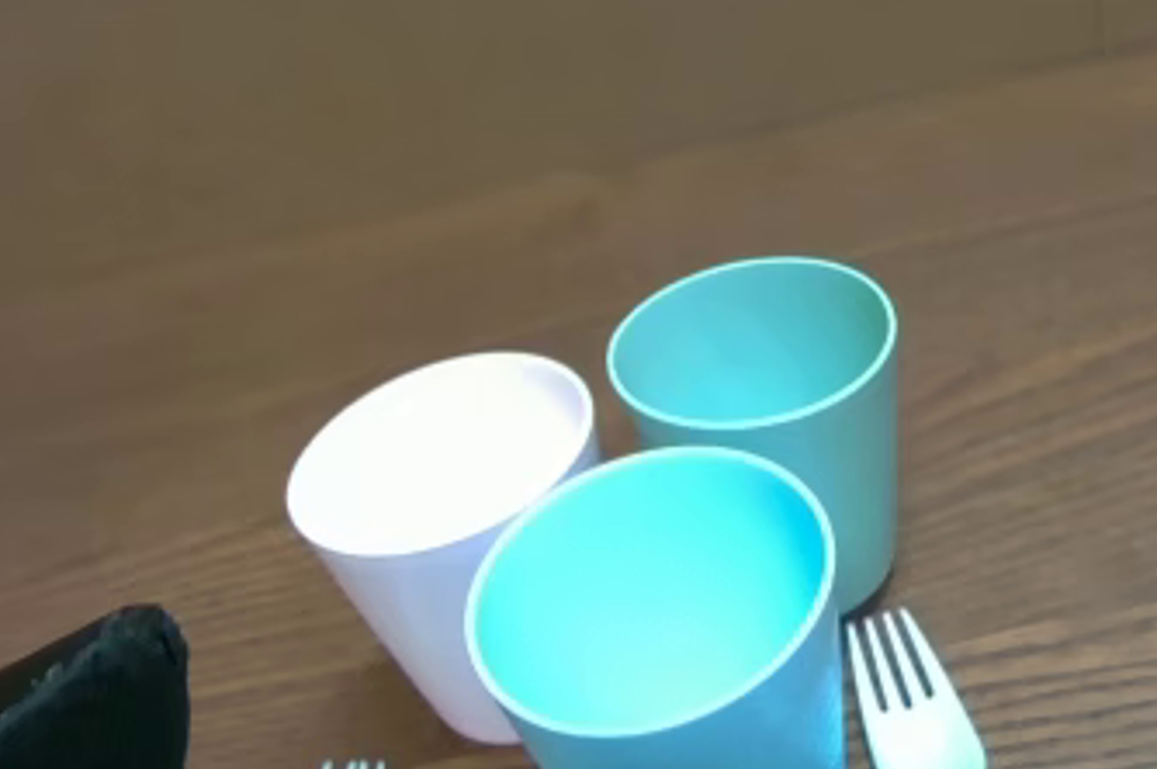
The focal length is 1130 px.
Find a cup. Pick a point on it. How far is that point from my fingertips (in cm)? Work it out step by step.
Where the fingertips would meet: pixel (737, 665), depth ≈ 9.5 cm
Cup: pixel (434, 458), depth ≈ 30.2 cm
Forward = object depth - fingertip depth = 30.2 - 9.5 = 20.7 cm
Right of the fingertips ≈ -8.3 cm
Down from the fingertips ≈ 1.8 cm
Total distance = √(forward² + right² + down²) = √(20.7² + (-8.3)² + 1.8²) = 22.4 cm
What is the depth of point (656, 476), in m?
0.255
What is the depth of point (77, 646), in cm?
8.3
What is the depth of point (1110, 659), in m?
0.285
